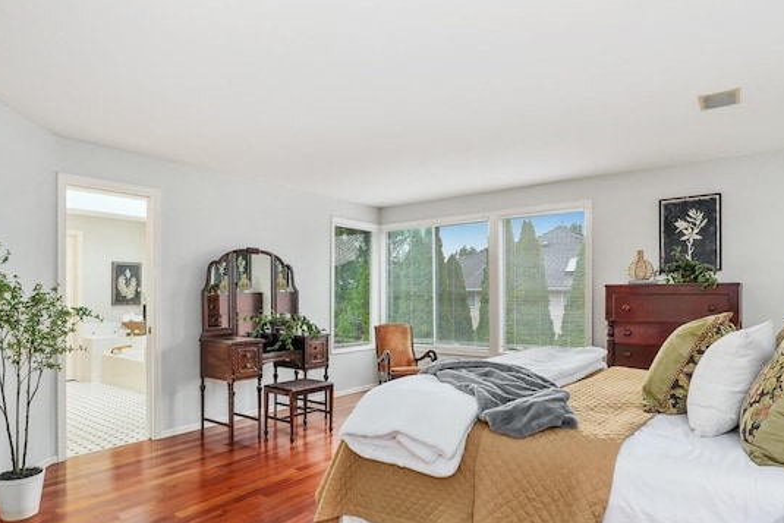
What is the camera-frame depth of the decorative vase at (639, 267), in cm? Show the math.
Opposite edges: (640, 249), (640, 282)
Actual size across the line of sight ≈ 28.5 cm
Apparent size = 282 - 249 = 33 px
Focal length ≈ 520 px
Distance from the camera = focal length · actual size / apparent size = 520 · 28.5 / 33 = 449.1 cm
